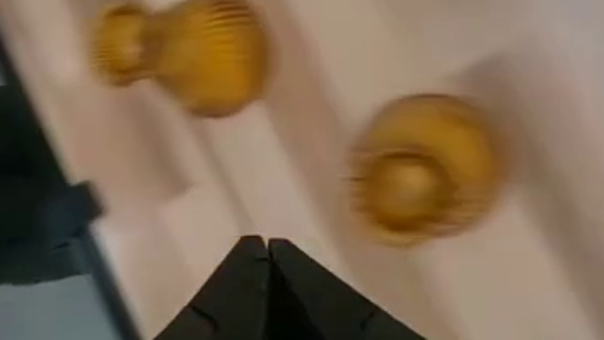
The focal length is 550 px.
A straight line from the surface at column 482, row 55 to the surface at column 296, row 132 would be 96 mm long.
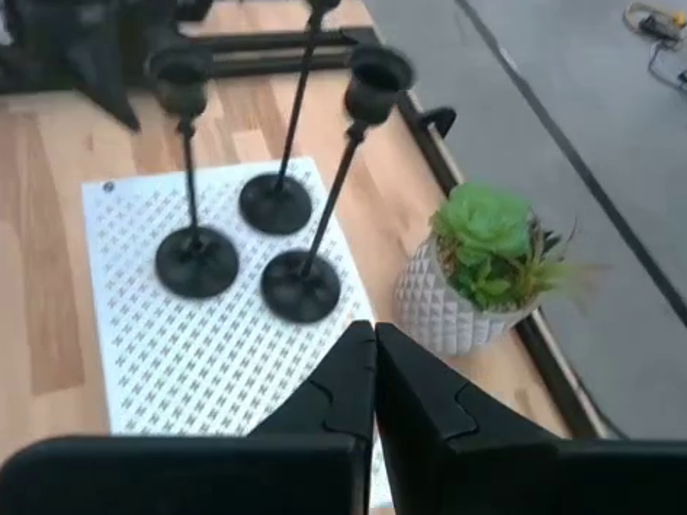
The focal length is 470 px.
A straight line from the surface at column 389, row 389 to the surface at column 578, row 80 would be 2893 mm long.
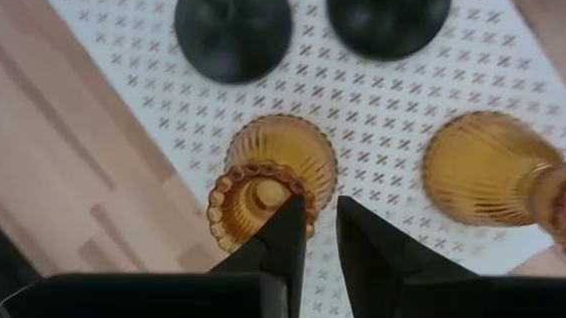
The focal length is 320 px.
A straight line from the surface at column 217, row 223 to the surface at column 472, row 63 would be 168 mm long.
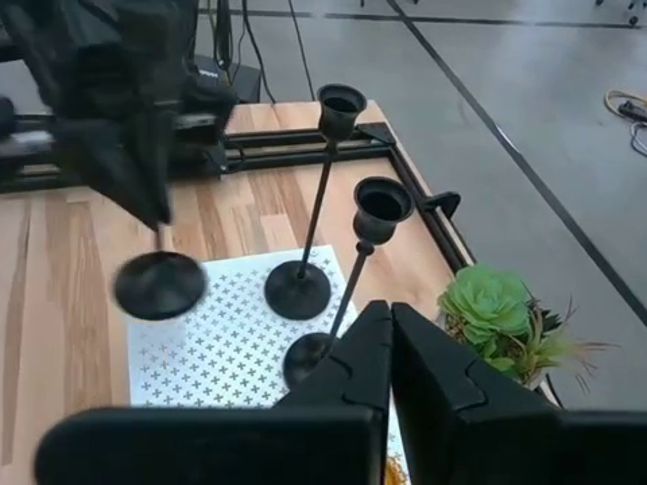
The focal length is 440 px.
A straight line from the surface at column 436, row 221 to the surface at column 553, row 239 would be 1594 mm long.
